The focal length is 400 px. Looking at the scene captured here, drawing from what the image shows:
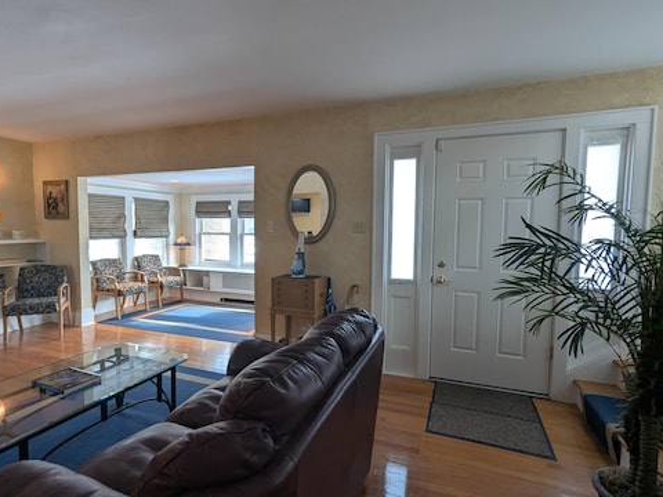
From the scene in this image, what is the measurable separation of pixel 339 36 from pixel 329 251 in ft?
6.42

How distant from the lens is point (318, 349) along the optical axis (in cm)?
144

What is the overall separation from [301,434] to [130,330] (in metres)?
4.47

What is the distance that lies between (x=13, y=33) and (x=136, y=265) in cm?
477

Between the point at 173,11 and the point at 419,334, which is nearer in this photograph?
the point at 173,11

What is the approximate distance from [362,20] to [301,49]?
1.54 feet

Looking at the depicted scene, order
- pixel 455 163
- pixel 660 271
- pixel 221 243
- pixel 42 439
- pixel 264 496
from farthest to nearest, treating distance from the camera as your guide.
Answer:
pixel 221 243 > pixel 455 163 > pixel 42 439 > pixel 660 271 > pixel 264 496

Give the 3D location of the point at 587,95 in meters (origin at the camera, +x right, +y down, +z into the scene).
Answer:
(1.86, -1.12, 3.06)

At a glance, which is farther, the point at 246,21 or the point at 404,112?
the point at 404,112

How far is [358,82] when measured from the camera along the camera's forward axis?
3052 mm

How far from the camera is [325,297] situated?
12.2 feet

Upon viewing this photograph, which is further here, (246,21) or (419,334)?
(419,334)

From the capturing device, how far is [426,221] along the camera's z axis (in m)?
3.45

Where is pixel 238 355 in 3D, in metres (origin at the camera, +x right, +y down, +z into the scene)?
(-0.58, 0.66, 2.41)

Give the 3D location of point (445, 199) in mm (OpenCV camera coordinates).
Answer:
(940, -411, 3402)

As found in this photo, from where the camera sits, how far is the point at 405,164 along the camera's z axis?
3542 mm

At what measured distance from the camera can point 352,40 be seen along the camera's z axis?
236cm

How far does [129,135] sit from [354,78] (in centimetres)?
299

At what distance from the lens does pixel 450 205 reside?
11.1 ft

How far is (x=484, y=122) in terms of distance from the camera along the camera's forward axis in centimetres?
327

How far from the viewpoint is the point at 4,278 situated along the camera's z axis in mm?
4596

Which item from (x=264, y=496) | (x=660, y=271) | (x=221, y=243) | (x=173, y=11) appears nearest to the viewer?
(x=264, y=496)

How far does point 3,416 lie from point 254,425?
1711 mm
